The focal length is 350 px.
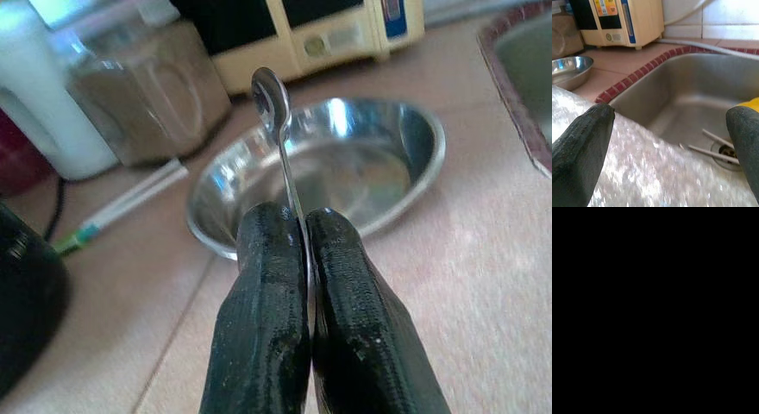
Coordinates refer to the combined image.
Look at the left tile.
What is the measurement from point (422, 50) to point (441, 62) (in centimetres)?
4.1

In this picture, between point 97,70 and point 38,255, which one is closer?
point 38,255

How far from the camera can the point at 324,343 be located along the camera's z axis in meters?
0.062

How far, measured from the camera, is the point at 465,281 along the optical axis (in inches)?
6.21

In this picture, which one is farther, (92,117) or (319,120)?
(92,117)

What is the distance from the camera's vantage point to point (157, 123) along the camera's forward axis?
32.1 cm

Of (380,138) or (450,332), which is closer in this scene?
(450,332)

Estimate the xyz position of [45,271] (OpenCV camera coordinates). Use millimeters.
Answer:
(-155, 42, 234)

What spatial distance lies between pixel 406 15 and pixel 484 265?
255mm

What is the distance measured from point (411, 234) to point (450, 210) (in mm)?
27

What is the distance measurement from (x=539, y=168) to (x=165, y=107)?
0.285m

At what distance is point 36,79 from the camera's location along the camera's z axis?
0.344m

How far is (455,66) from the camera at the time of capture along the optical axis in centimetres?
31.1

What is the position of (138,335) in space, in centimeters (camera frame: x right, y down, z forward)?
(-8.2, 7.6, 20.9)

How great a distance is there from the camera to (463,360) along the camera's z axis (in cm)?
13.4

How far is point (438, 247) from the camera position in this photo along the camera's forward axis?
0.177 metres

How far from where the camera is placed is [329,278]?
6.6cm
